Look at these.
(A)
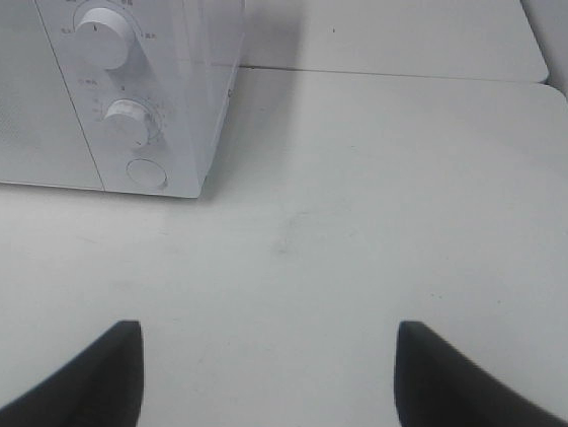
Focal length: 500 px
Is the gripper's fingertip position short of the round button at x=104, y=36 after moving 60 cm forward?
nope
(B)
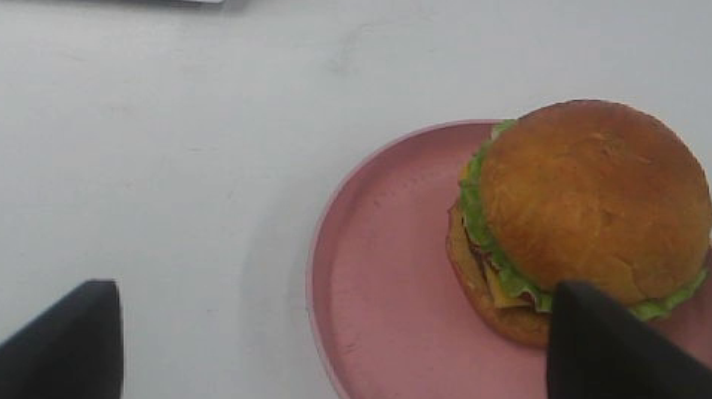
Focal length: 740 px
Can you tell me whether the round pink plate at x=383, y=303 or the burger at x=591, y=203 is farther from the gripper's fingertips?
round pink plate
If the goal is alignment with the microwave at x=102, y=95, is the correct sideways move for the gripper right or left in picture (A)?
left
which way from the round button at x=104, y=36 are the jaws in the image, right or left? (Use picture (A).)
right
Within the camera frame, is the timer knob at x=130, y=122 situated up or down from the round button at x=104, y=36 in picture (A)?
down
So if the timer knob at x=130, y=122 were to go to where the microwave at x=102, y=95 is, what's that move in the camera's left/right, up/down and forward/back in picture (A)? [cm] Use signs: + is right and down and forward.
(-2.2, -2.1, +0.5)
